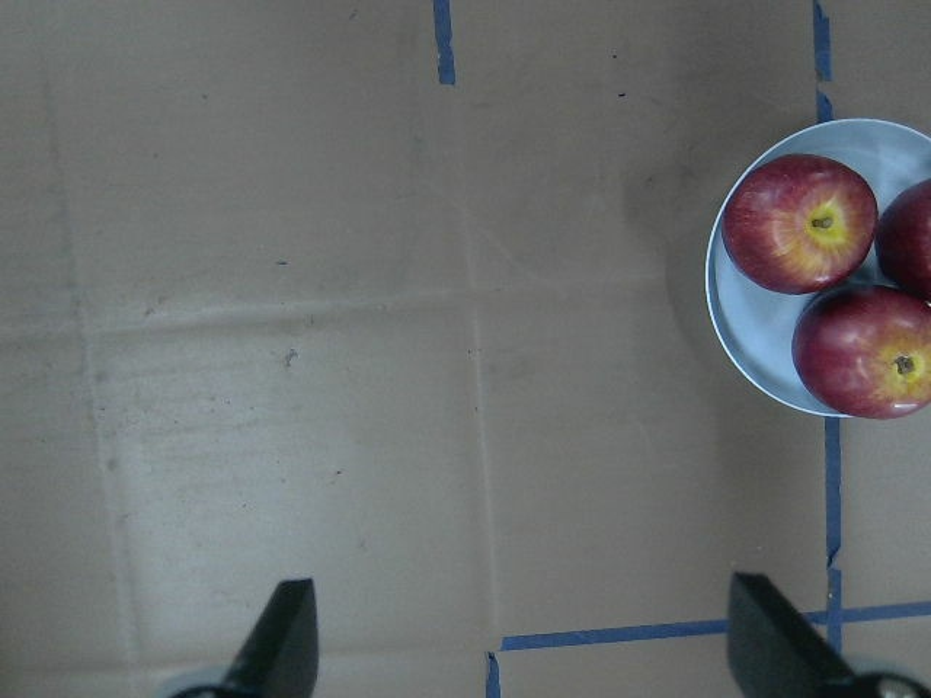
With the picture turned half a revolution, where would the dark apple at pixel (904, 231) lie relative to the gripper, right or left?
left
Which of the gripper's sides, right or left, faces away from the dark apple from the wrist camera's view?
left
